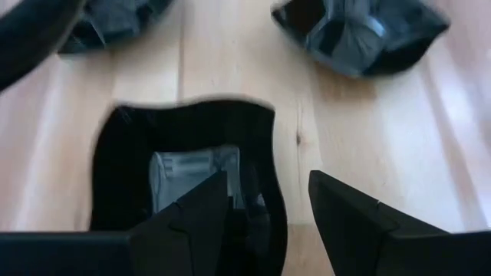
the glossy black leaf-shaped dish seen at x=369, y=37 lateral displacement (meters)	0.07 right
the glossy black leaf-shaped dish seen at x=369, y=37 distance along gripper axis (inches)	3
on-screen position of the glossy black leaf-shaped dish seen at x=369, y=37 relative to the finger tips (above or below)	above
